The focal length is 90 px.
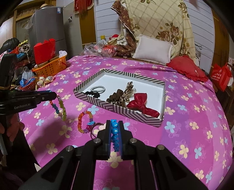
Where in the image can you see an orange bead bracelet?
[83, 121]

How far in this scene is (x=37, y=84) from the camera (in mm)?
440

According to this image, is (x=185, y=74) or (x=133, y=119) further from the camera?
(x=185, y=74)

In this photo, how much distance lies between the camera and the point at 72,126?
24.4cm

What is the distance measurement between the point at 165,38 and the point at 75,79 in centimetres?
104.8

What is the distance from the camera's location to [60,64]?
23.96 inches

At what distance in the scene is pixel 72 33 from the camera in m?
1.28

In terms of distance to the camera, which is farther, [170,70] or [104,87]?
[170,70]

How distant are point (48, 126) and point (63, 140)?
0.290 ft

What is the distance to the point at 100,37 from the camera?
108.3cm

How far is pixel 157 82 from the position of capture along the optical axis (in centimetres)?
36.5

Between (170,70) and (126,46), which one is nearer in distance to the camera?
(170,70)

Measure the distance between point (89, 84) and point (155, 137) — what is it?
1.123 feet

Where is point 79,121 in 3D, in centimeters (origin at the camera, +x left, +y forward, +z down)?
(9.9, 24.9, 6.5)

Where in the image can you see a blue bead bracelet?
[114, 131]

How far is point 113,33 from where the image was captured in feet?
3.35

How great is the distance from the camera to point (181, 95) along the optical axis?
0.33m

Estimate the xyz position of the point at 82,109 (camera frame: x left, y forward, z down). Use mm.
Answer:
(107, 296, 32)

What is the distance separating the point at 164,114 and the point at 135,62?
0.50 metres
